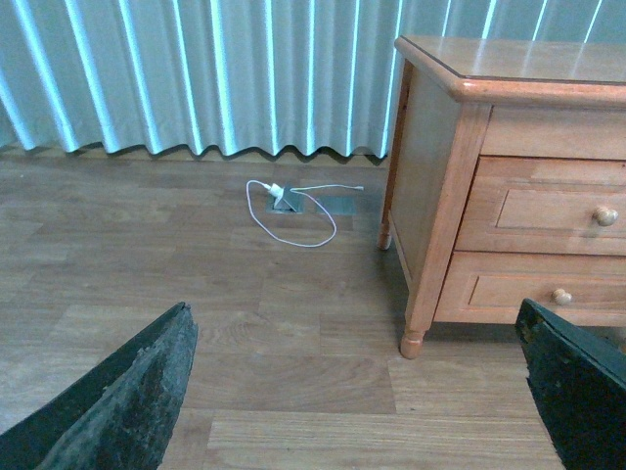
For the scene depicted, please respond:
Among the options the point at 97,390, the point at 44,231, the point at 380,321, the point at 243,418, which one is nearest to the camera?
the point at 97,390

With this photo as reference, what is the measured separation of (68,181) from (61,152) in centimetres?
25.9

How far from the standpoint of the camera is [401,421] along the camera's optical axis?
0.640 m

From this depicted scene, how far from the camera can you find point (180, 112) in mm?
1400

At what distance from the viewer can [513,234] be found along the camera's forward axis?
55.5 centimetres

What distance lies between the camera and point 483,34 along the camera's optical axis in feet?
4.027

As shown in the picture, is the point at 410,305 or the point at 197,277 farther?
the point at 197,277

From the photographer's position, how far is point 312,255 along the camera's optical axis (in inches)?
40.26

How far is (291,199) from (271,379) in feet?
2.212

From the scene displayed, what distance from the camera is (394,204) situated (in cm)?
91.6

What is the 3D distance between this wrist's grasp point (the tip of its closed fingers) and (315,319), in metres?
0.746

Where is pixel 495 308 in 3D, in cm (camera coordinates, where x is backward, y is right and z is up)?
(-63.9, 30.0, -11.2)

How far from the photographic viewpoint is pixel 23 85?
1319mm

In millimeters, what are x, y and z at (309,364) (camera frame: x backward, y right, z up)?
(-733, -6, -233)

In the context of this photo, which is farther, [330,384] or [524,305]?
[330,384]

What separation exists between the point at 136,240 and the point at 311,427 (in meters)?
0.701

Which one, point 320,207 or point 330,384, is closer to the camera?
point 330,384

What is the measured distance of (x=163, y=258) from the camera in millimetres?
989

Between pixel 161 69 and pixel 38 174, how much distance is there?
1.873 feet

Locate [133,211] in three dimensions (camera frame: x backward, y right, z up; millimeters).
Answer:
(-1164, -538, 86)

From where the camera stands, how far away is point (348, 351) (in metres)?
0.762

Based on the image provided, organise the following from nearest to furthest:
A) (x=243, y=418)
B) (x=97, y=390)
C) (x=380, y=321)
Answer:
(x=97, y=390) → (x=243, y=418) → (x=380, y=321)

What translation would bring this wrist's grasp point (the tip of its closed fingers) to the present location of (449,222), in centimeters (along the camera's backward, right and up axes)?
(-44.2, 18.1, 4.6)

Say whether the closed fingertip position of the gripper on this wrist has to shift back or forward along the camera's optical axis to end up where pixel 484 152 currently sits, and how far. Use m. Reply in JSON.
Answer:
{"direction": "forward", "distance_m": 0.383}

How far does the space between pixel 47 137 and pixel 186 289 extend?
1.007 m

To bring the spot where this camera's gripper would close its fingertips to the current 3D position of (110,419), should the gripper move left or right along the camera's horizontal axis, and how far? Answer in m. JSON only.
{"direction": "left", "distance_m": 0.044}

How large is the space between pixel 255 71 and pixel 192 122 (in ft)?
0.953
